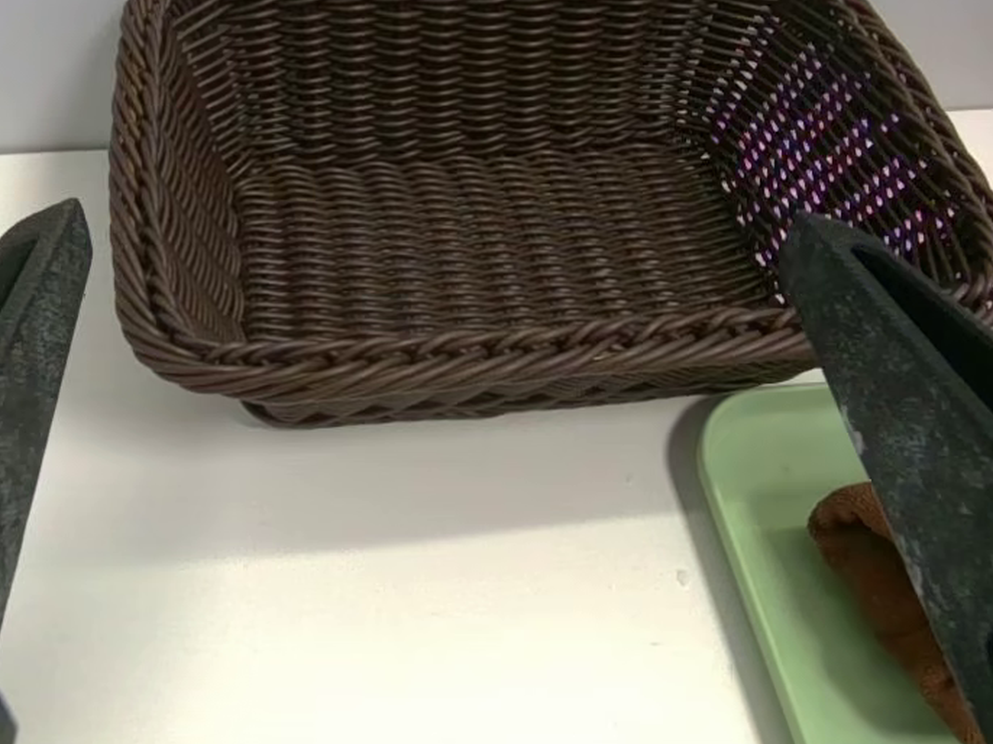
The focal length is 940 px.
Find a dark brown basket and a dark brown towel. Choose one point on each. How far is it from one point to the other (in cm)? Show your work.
Dark brown basket: pixel (474, 152), depth ≈ 44.0 cm
Dark brown towel: pixel (847, 524), depth ≈ 31.7 cm
Difference across the image ≈ 18.2 cm
Depth difference = 44.0 - 31.7 = 12.3 cm
Total distance = √(difference across the image² + depth difference²) = √(18.2² + 12.3²) = 22.0 cm
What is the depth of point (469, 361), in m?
0.27
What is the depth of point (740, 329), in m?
0.28
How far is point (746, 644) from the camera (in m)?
0.32
